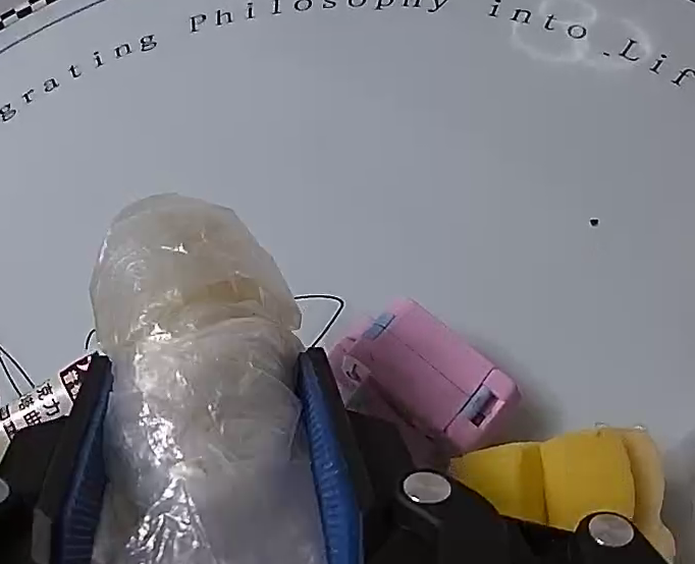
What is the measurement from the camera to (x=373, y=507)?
83 mm

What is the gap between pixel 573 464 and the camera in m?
0.124

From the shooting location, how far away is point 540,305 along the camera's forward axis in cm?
21.0

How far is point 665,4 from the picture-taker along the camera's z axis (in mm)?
294

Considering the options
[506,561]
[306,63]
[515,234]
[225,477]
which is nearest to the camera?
[506,561]

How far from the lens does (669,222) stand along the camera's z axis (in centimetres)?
22.1

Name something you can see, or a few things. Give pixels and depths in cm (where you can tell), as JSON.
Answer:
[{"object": "yellow sponge", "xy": [564, 477], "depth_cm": 12.4}, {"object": "crumpled clear plastic bag", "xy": [197, 447]}, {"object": "pink box", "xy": [431, 376], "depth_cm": 16.5}]

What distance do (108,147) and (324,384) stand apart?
0.711 feet

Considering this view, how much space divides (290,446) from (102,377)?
0.038 meters

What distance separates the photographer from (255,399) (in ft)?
0.367

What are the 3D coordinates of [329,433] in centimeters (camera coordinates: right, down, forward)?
(-0.2, 2.4, 10.0)

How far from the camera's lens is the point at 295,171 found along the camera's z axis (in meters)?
0.257

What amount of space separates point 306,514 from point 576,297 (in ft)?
0.461

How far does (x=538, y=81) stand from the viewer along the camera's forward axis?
0.889ft

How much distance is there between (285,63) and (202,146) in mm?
66

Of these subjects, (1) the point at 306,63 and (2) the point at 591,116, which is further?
(1) the point at 306,63

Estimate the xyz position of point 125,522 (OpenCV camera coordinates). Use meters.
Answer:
(-0.037, 0.044, 0.101)

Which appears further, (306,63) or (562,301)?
(306,63)
